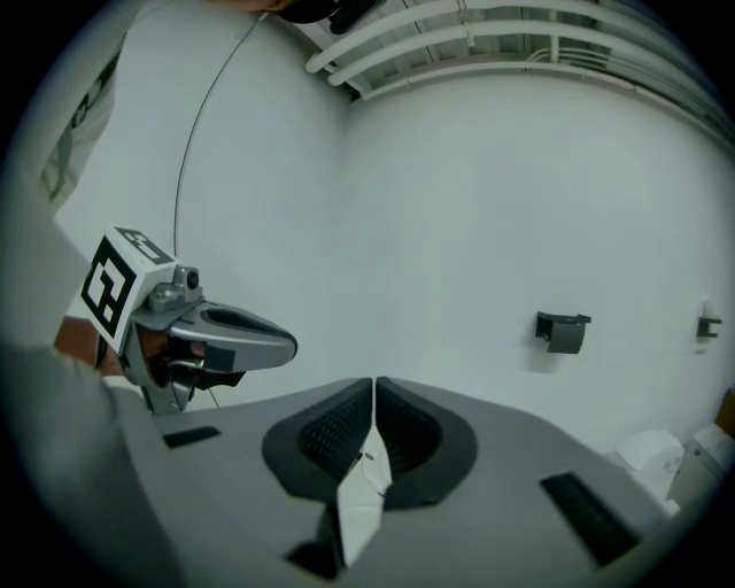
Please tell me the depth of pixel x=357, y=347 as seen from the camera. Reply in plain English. The depth of pixel x=357, y=347 is 91.2 centimetres.
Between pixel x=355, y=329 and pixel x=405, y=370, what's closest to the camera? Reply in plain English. Comparing pixel x=355, y=329 and pixel x=405, y=370, the smaller distance from the camera belongs to pixel x=405, y=370.
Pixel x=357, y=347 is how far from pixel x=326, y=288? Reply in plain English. The Euclidean distance from pixel x=326, y=288 to pixel x=357, y=347 measures 38.0 centimetres.
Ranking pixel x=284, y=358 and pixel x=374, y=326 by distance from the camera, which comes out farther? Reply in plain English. When pixel x=284, y=358 and pixel x=374, y=326 are compared by camera distance, the farther is pixel x=374, y=326.
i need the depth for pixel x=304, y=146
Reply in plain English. Pixel x=304, y=146 appears at a camera distance of 74.2 centimetres.
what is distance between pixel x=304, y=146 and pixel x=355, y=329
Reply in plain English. Measured in 3D, the distance from pixel x=304, y=146 to pixel x=355, y=329 is 104.6 centimetres.
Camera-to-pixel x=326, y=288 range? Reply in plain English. In this image, the depth of pixel x=326, y=288 is roughly 99.3 centimetres.
